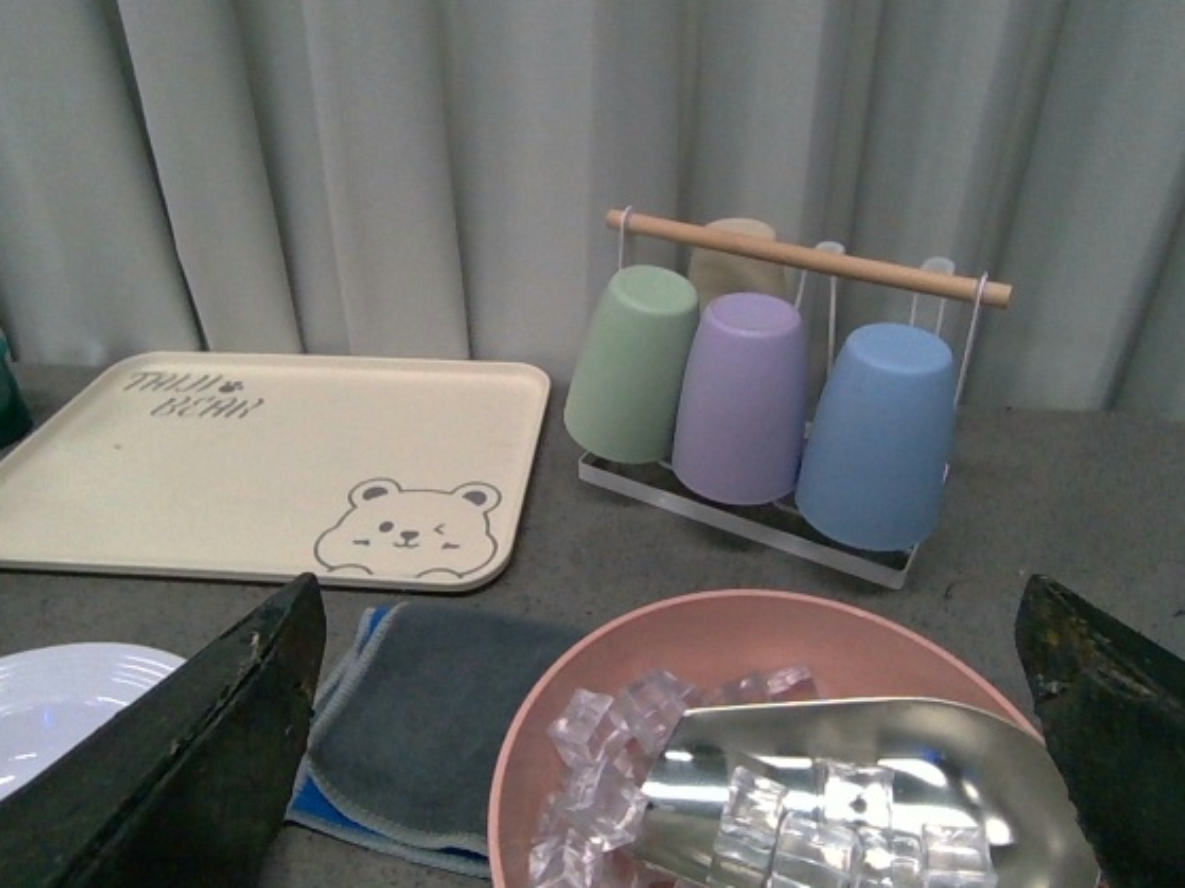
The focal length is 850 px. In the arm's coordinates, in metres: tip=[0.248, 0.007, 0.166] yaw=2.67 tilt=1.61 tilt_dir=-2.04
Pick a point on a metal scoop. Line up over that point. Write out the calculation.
Metal scoop: pixel (880, 800)
Where the gripper would land: below the image
Error right in the image ≈ 0.086 m
Error up in the image ≈ 0.112 m
Image right, in the arm's axes = (cos(yaw), sin(yaw)) = (cos(2.67), sin(2.67)) = (-0.891, 0.454)
Image up, in the arm's axes = (-sin(yaw), cos(yaw)) = (-0.454, -0.891)
Move = error right × image right + error up × image up = 0.086 × (-0.891, 0.454) + 0.112 × (-0.454, -0.891) = (-0.127, -0.061) m
Goal = tip + move = (0.248, 0.007) + (-0.127, -0.061) = (0.121, -0.054) m
Distance to move = √((-0.127)² + (-0.061)²) = 0.141 m
Lined up before moving (within 0.02 m)? 0.141 ≥ 0.02, so no
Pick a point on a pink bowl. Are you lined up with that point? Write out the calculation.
Pink bowl: pixel (649, 662)
Where the gripper would land: below the image
Error right in the image ≈ 0.012 m
Error up in the image ≈ 0.188 m
Image right, in the arm's axes = (cos(yaw), sin(yaw)) = (cos(2.67), sin(2.67)) = (-0.891, 0.454)
Image up, in the arm's axes = (-sin(yaw), cos(yaw)) = (-0.454, -0.891)
Move = error right × image right + error up × image up = 0.012 × (-0.891, 0.454) + 0.188 × (-0.454, -0.891) = (-0.096, -0.162) m
Goal = tip + move = (0.248, 0.007) + (-0.096, -0.162) = (0.152, -0.155) m
Distance to move = √((-0.096)² + (-0.162)²) = 0.188 m
Lined up (within 0.02 m)? 0.188 ≥ 0.02, so no
